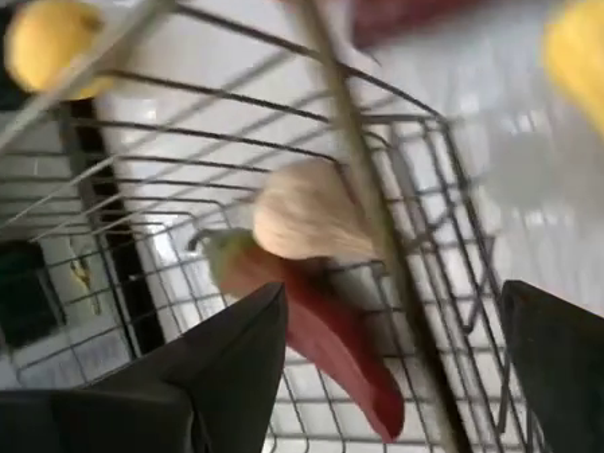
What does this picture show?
A close, slightly blurry view of a wire basket with a red pepper and a garlic bulb inside, with black gripper fingers in the foreground.

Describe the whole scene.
A dark wire basket holds a long red pepper with a green stem and a pale garlic bulb, with a blurry handle crossing over them. Black gripper fingers reach in from the bottom and right edges. Around the basket is a pale surface with a round yellow item at the upper left, and a dark red item and another yellow one towards the upper right.

From where this photo was taken, how far away is the surface at 542,188? A rough figure will do.
Around 160 mm

What's the distance from my viewpoint to the long red pepper seen at 322,334? A rough figure will do.
Around 196 mm

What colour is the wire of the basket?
Dark, close to black

